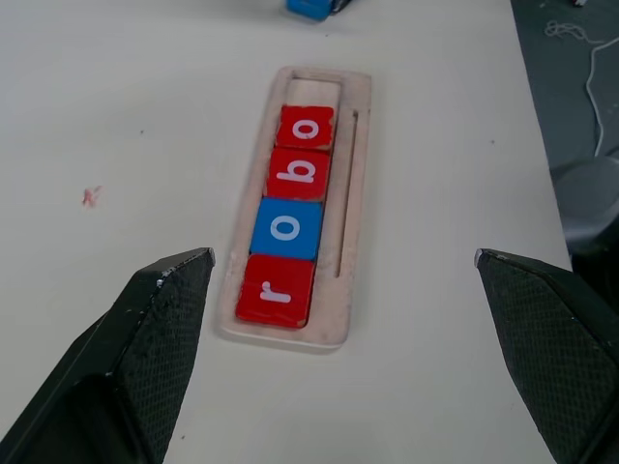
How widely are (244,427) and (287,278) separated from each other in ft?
0.207

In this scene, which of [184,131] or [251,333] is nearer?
[251,333]

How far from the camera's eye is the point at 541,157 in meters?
0.215

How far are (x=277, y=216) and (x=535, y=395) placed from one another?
5.17 inches

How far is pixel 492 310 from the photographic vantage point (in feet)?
0.310

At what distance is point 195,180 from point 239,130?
0.129 feet

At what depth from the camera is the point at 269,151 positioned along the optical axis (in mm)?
206

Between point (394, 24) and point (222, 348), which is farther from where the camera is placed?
point (394, 24)

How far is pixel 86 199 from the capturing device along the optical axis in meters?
0.194

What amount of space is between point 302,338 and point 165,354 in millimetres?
97

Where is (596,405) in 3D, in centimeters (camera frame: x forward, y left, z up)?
(6.2, -4.7, -2.8)

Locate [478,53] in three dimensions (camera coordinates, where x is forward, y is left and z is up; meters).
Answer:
(0.251, -0.112, 0.120)

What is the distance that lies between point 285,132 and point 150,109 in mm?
82

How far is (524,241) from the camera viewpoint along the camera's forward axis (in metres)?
0.191

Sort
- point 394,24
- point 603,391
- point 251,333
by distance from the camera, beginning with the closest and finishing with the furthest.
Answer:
point 603,391 → point 251,333 → point 394,24

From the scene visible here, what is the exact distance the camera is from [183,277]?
0.267 feet

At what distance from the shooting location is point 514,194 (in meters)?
0.203

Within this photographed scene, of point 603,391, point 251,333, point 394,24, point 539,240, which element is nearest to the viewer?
point 603,391

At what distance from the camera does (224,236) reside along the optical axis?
18.8cm

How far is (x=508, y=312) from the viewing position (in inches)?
3.46

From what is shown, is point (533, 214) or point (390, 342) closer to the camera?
point (390, 342)

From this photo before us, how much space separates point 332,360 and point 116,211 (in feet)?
0.422

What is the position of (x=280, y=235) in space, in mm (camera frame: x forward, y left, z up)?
(181, 14, -1)
